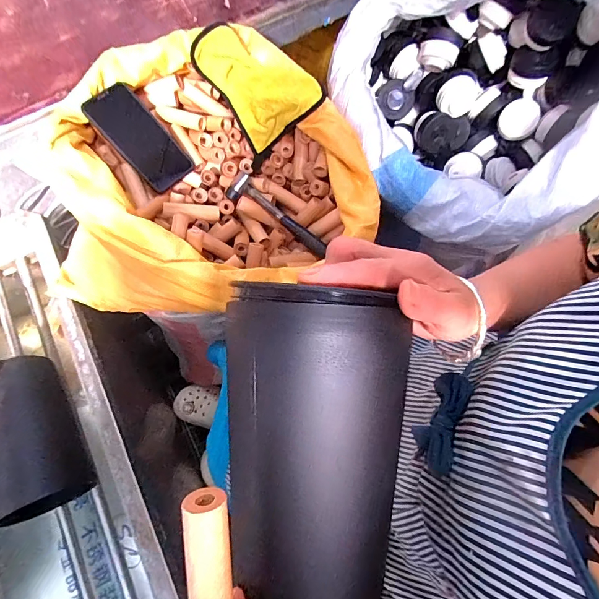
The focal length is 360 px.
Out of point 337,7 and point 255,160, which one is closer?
point 255,160

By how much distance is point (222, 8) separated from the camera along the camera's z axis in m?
0.61

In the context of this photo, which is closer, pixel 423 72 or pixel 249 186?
pixel 249 186

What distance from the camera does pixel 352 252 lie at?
0.25 meters

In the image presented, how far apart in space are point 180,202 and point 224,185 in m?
0.08

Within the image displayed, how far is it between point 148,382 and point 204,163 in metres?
0.61

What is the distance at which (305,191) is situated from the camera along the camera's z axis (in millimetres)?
569

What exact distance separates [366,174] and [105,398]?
0.54 m

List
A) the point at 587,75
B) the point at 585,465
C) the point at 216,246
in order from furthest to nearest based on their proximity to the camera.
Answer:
the point at 587,75, the point at 216,246, the point at 585,465

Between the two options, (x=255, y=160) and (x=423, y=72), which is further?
(x=423, y=72)

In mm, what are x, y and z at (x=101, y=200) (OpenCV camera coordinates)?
(-243, -121, 442)

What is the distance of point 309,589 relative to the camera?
0.782 feet

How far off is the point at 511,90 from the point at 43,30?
0.84m

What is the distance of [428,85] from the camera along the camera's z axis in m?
0.70

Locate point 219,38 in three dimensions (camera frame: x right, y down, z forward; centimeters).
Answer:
(-11.3, -37.3, 51.4)

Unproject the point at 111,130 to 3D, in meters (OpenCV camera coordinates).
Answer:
(-0.278, -0.249, 0.533)

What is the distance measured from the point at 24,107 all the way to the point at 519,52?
0.85 m

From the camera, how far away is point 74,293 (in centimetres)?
62.8

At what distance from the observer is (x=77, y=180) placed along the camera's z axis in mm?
455

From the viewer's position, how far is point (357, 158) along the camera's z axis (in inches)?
20.39

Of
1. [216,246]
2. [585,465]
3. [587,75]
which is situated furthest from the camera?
[587,75]

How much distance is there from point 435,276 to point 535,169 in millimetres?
474

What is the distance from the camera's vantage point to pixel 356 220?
488mm
